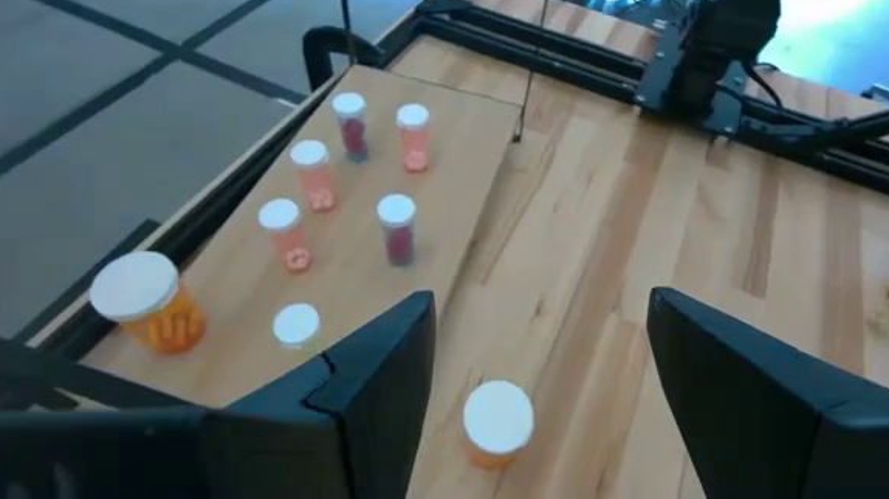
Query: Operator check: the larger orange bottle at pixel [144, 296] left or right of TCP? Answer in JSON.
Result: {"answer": "left"}
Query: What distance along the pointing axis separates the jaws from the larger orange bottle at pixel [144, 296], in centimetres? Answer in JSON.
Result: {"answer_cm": 16.8}
